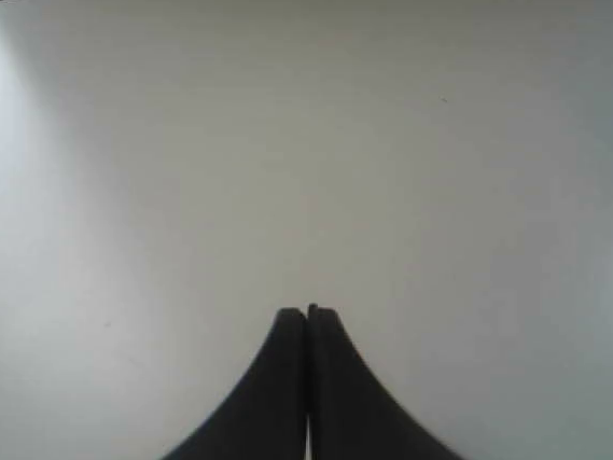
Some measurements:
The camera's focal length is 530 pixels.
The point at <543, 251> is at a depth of 28.2 centimeters.
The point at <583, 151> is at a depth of 33.7 centimeters.
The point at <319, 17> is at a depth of 52.8 centimeters.
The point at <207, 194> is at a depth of 34.3 centimeters.
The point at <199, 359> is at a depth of 25.4 centimeters.
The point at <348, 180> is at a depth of 34.0 centimeters.
